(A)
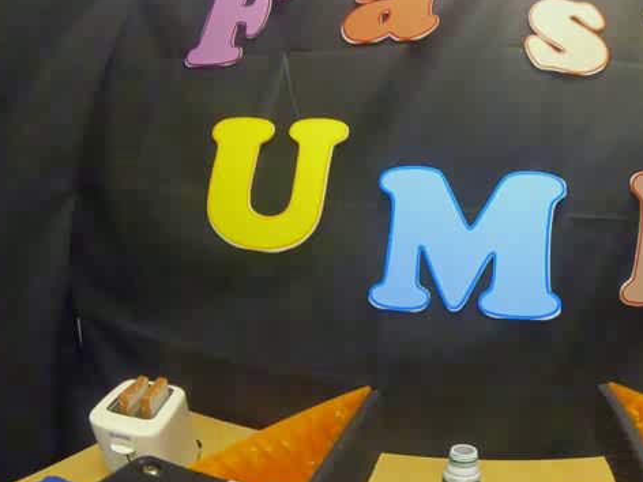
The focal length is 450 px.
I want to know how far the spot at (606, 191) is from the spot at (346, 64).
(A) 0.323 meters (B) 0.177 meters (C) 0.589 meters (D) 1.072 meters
C
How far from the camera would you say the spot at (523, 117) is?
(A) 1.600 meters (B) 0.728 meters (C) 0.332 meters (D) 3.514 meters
B
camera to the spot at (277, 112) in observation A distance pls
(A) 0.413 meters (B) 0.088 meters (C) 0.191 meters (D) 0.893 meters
D
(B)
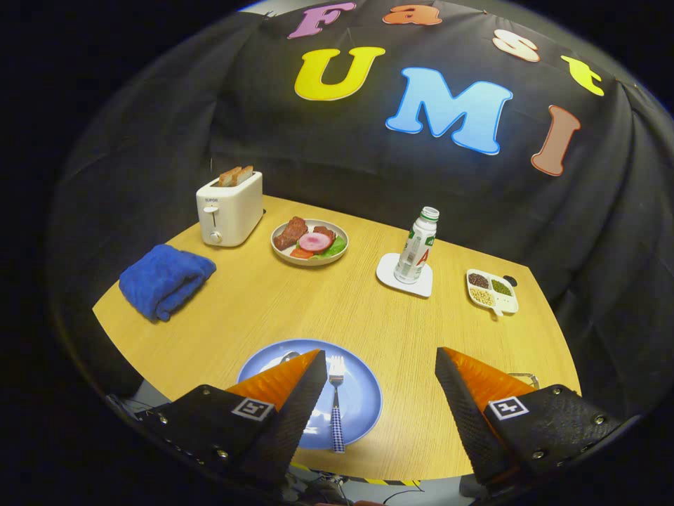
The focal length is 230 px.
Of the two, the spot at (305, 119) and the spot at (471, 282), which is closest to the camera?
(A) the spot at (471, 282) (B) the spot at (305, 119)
A
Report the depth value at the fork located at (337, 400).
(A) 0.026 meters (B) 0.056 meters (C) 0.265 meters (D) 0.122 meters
C
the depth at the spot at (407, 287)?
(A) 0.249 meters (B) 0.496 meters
B
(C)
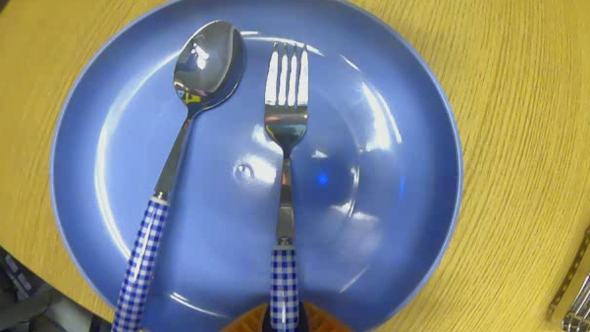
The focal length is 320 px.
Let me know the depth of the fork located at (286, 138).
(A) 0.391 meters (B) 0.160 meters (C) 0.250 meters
B
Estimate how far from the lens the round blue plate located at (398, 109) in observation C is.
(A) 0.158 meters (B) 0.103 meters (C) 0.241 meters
A
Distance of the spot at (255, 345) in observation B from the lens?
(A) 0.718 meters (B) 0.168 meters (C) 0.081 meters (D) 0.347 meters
D
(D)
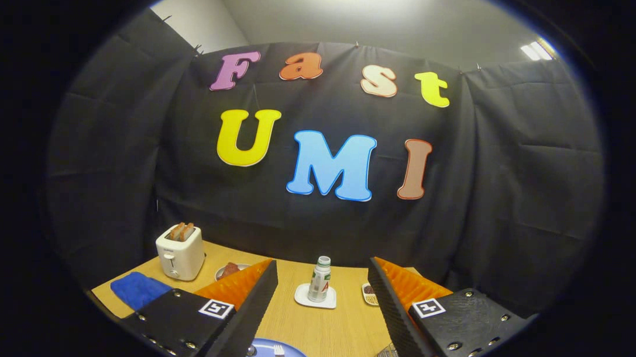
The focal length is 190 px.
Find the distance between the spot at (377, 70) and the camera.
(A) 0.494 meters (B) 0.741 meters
B
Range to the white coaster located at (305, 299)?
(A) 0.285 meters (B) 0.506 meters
B
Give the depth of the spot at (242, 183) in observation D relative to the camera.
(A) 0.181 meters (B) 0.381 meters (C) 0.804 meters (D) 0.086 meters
C
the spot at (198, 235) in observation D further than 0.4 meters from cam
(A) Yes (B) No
A
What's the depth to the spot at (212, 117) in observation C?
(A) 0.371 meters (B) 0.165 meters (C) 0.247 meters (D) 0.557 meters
B
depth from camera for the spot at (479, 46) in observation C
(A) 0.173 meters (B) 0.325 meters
A
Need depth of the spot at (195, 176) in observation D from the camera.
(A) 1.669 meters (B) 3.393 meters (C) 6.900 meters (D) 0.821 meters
D
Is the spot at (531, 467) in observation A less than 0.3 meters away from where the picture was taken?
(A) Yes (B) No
B
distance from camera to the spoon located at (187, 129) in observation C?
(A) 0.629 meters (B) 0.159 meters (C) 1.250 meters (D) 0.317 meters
B
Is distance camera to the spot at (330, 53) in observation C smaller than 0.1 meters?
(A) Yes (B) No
B
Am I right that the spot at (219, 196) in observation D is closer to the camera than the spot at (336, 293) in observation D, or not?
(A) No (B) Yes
A
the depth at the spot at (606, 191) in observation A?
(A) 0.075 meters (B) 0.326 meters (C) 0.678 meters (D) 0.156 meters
C
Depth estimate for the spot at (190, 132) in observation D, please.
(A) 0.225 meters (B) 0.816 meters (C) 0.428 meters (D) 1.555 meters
B
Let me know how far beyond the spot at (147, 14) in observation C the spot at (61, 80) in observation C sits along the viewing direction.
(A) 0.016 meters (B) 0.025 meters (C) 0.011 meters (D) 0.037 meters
D
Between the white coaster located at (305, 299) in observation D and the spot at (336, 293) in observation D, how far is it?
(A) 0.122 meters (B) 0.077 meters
A
